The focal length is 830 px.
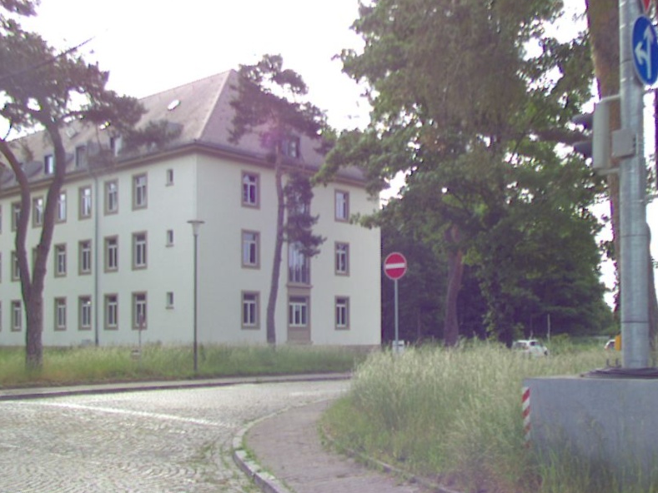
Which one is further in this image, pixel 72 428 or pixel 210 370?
pixel 210 370

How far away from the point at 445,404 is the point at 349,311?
45825mm

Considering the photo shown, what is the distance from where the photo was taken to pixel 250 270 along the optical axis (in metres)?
49.2

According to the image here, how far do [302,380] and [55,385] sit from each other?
9453mm

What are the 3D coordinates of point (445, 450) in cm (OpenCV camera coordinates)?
(120, 205, 848)

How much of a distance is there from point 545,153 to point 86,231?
36848 mm

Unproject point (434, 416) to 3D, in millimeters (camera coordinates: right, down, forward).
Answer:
(1265, 1990, 9883)

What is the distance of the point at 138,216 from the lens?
49998 mm

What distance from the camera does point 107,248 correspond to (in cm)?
5212

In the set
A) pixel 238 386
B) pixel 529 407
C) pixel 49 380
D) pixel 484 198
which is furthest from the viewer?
pixel 238 386

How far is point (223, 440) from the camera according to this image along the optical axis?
1319 cm

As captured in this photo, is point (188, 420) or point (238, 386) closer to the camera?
point (188, 420)

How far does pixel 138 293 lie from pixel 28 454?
128ft

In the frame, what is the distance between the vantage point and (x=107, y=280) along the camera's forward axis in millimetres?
51729

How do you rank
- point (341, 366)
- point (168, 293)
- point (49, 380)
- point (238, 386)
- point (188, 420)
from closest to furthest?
1. point (188, 420)
2. point (49, 380)
3. point (238, 386)
4. point (341, 366)
5. point (168, 293)

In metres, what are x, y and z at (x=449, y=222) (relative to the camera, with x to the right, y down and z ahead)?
(3.31, -0.61, 23.16)

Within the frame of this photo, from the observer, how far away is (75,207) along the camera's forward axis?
179 ft

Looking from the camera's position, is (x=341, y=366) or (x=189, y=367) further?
(x=341, y=366)

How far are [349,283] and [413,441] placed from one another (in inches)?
1840

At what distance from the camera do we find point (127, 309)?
50099mm

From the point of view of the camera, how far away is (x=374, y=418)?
1123 centimetres

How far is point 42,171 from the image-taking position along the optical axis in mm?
59060

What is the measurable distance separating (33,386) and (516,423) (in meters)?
20.2
